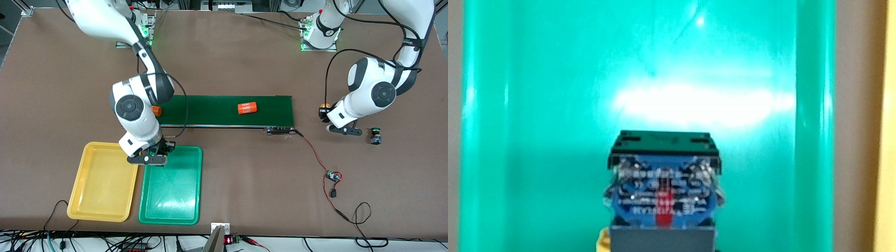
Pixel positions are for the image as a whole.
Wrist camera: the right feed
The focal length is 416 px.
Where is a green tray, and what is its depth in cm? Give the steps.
Pixel: (560, 27)
Endpoints: (463, 88), (833, 92)
Apparent span = sqrt((833 - 463)**2 + (92 - 88)**2) = 370 px
Real span ~ 24.8 cm
Depth = focal length * real span / apparent span = 416 * 24.8 / 370 = 27.9 cm
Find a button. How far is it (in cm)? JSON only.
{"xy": [663, 193], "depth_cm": 12.3}
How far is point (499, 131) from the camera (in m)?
0.29
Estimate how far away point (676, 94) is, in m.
0.30
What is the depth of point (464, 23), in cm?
27.5
